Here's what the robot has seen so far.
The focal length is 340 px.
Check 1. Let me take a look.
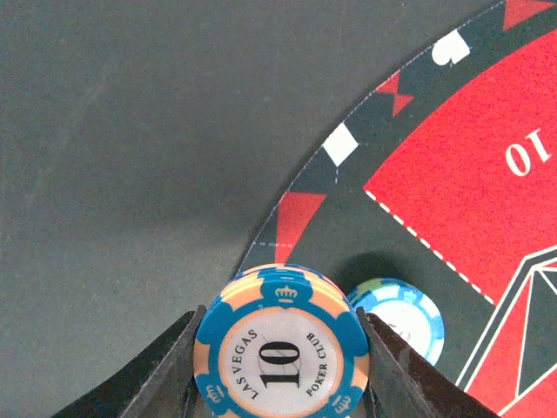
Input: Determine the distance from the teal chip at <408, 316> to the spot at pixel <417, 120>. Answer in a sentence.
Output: distance from the teal chip at <408, 316> to the spot at pixel <417, 120> is roughly 7.6 centimetres
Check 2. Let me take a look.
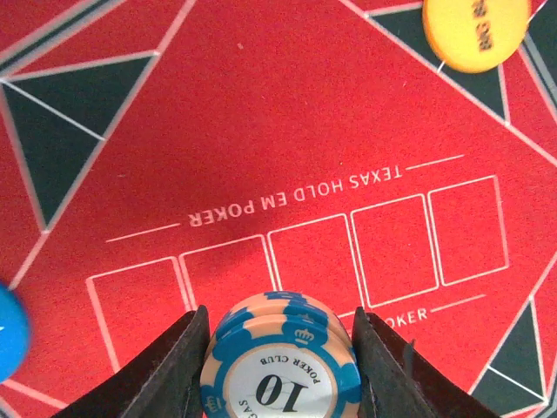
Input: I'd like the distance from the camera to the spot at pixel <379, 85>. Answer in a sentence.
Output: The camera's distance to the spot at pixel <379, 85> comes out to 14.5 centimetres.
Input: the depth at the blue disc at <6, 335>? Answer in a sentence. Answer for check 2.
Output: The blue disc at <6, 335> is at a depth of 13.0 centimetres.
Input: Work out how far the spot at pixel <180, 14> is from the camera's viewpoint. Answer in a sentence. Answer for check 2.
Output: The camera sees the spot at pixel <180, 14> at a depth of 13.1 centimetres.
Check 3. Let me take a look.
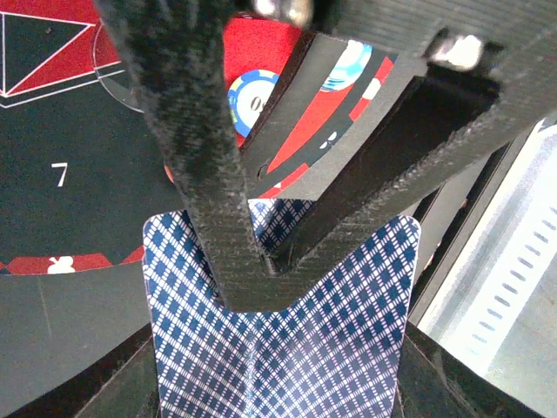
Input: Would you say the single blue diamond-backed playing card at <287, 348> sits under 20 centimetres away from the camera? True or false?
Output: true
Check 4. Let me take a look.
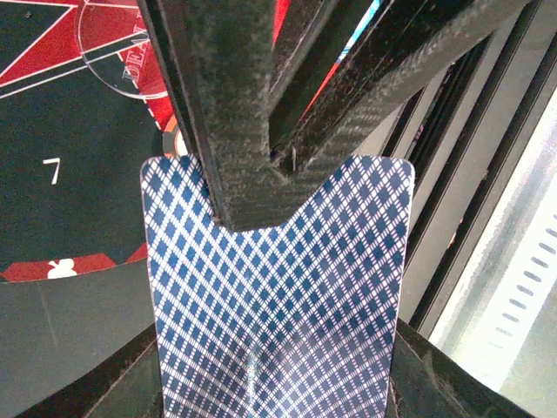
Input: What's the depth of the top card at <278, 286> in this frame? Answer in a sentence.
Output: The picture puts the top card at <278, 286> at a depth of 7.8 centimetres.
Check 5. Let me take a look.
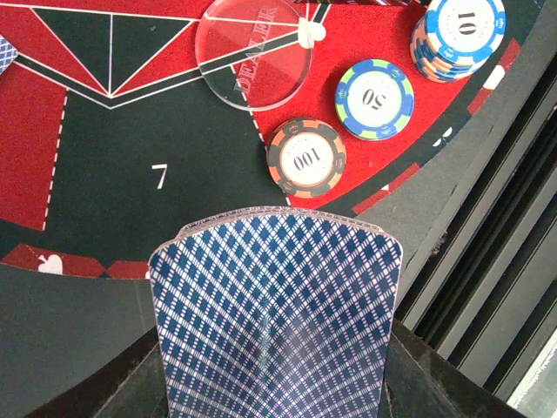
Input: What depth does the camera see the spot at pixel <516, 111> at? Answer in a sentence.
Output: Looking through the camera, the spot at pixel <516, 111> is about 19.4 centimetres away.
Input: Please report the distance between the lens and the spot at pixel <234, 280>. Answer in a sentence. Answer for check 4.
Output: Looking through the camera, the spot at pixel <234, 280> is about 7.7 centimetres away.
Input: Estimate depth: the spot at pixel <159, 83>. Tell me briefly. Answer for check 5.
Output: The spot at pixel <159, 83> sits 18.1 centimetres from the camera.
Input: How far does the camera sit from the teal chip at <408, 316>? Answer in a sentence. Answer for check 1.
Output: The camera's distance to the teal chip at <408, 316> comes out to 12.6 centimetres.
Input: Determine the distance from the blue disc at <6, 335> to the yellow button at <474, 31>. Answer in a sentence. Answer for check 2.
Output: The direct distance between the blue disc at <6, 335> and the yellow button at <474, 31> works out to 22.6 centimetres.
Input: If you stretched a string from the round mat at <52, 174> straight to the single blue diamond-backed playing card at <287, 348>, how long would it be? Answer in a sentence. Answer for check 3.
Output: The estimated distance from the single blue diamond-backed playing card at <287, 348> to the round mat at <52, 174> is 17.8 centimetres.
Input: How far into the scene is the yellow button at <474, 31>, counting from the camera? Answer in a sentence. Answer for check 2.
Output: From the lens, the yellow button at <474, 31> is about 14.5 centimetres away.
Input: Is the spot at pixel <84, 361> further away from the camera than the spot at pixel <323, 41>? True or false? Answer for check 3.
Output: true
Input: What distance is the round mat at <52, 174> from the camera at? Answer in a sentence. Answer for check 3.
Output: The round mat at <52, 174> lies at roughly 19.1 centimetres from the camera.
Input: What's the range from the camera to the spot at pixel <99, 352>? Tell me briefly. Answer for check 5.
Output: The spot at pixel <99, 352> sits 19.8 centimetres from the camera.
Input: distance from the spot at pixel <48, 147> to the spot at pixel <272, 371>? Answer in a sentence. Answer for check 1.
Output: The 3D distance between the spot at pixel <48, 147> and the spot at pixel <272, 371> comes to 11.6 centimetres.
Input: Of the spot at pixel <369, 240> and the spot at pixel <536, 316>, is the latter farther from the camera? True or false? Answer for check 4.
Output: true
